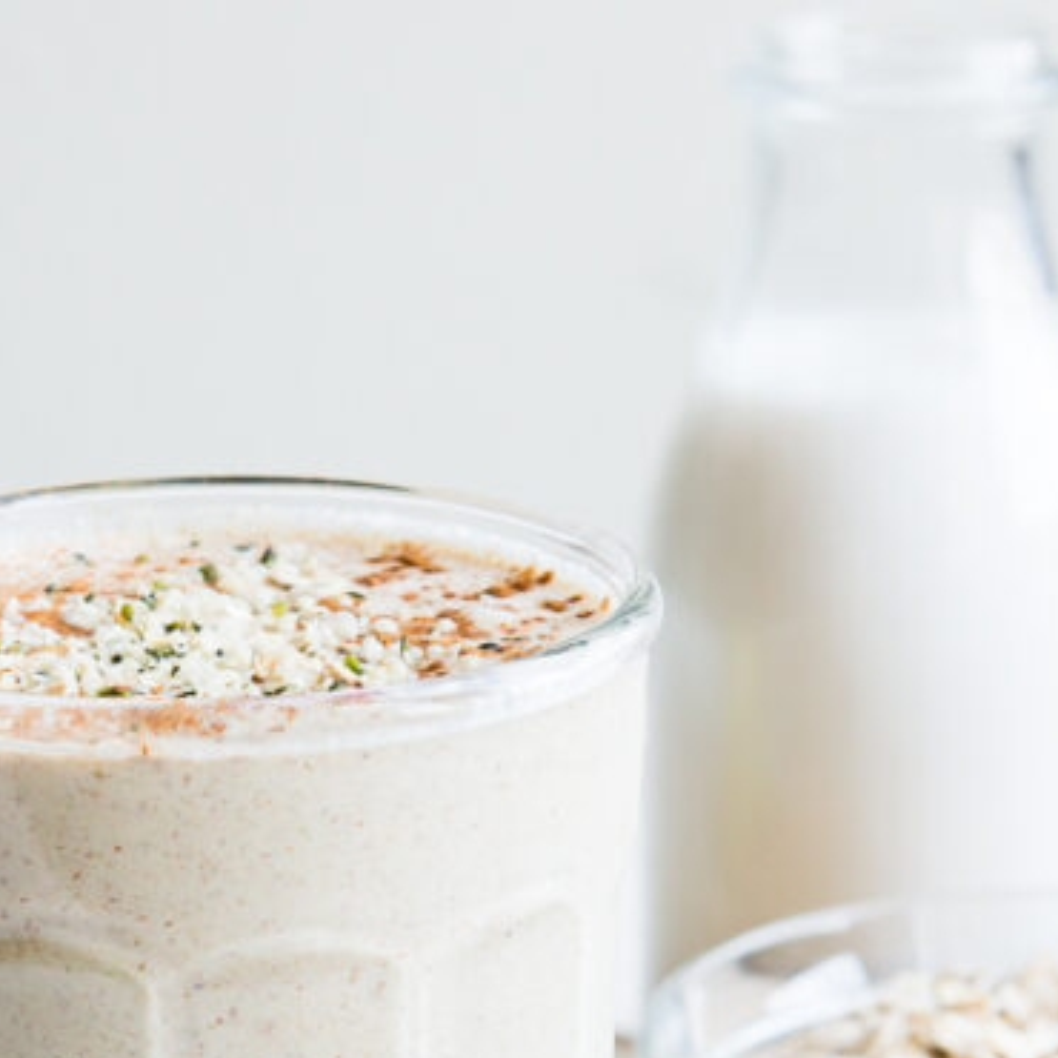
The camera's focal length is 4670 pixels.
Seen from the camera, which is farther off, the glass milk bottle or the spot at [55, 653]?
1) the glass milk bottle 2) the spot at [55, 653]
1
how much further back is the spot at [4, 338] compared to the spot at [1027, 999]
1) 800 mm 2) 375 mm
2
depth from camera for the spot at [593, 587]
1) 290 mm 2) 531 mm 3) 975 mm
2
